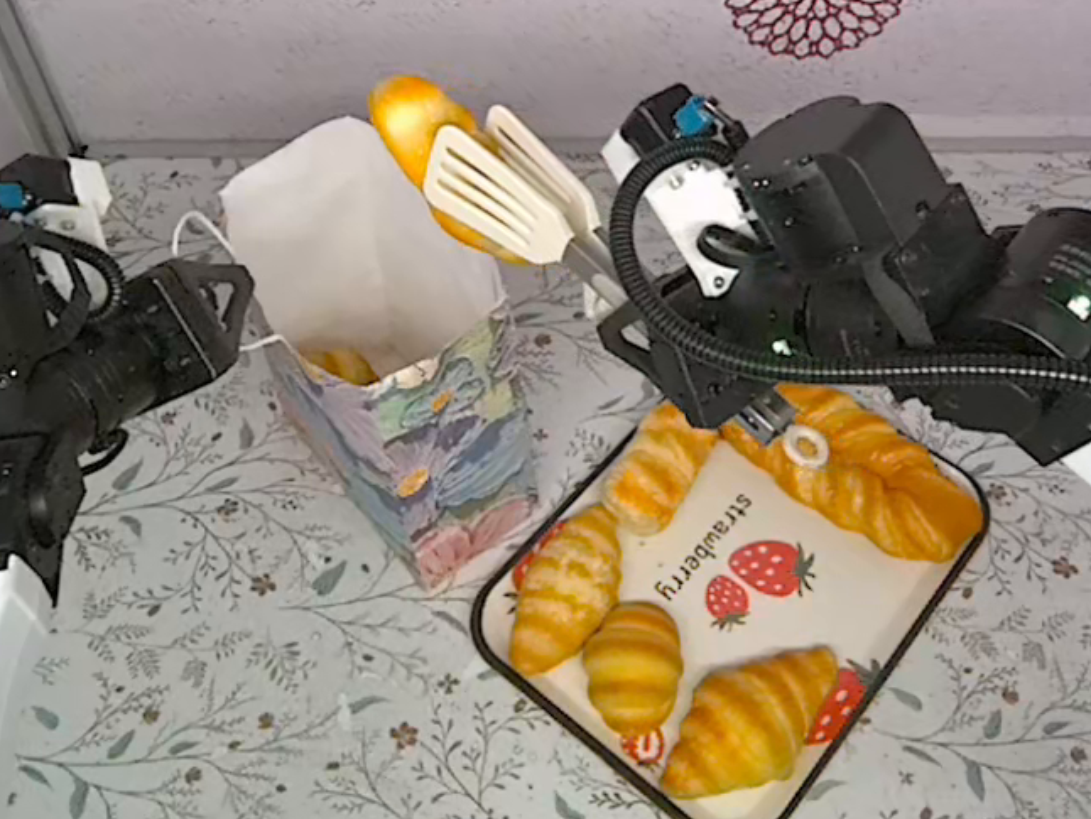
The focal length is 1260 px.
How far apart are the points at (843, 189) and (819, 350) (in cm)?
8.5
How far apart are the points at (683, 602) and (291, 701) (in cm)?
29.2
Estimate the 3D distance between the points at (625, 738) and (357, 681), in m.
0.20
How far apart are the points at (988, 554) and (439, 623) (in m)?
0.42
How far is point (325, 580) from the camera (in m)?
0.96
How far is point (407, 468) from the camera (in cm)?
81.9
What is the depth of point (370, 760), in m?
0.87
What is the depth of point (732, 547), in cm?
97.2
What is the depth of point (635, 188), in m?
0.52
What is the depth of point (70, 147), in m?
1.26
